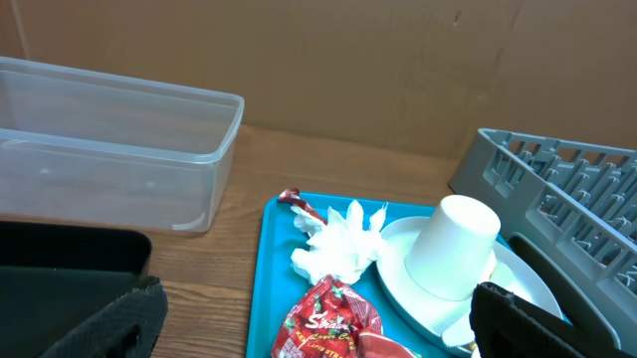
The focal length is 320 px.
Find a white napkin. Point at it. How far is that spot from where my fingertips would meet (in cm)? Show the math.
Where the fingertips would meet: at (316, 294), depth ≈ 9.5 cm
White napkin: at (348, 247), depth ≈ 30.1 cm
Forward = object depth − fingertip depth = 30.1 − 9.5 = 20.6 cm
Right of the fingertips ≈ 2.8 cm
Down from the fingertips ≈ 2.9 cm
Distance = √(forward² + right² + down²) = √(20.6² + 2.8² + 2.9²) = 21.0 cm
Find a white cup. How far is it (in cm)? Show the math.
Location: (448, 257)
Edges: (428, 292), (481, 203)
Apparent span = √((481 − 428)² + (292 − 203)²) = 104 px
True span ≈ 10.1 cm
Depth = focal length × true span / apparent span = 320 × 10.1 / 104 = 31.1 cm
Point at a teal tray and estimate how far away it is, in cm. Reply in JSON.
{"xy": [275, 296], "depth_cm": 28.4}
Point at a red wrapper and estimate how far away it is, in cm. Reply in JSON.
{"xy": [332, 313], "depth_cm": 26.0}
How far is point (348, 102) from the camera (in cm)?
58.8
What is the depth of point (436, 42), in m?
0.540
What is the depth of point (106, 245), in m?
0.268
